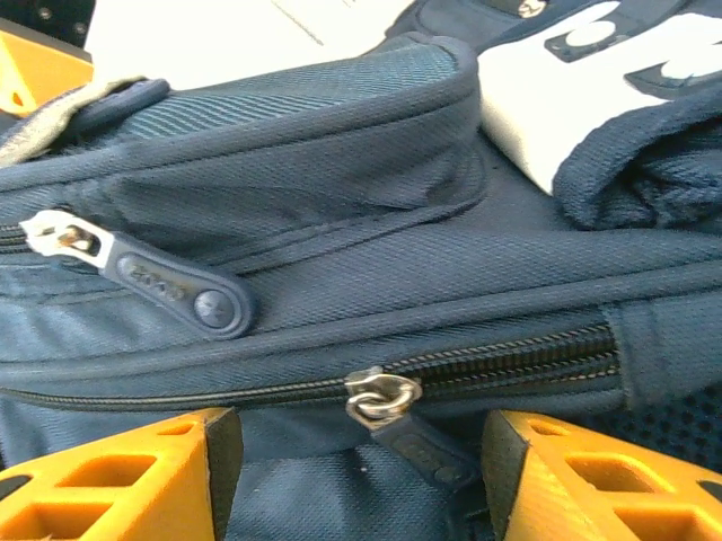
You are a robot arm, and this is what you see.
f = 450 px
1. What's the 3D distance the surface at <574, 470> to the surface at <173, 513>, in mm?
about 62 mm
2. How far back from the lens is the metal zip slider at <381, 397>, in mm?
about 82 mm
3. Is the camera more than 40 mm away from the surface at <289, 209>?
yes
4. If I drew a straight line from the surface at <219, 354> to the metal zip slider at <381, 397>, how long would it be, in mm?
about 33 mm
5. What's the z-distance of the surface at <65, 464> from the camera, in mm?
about 67 mm
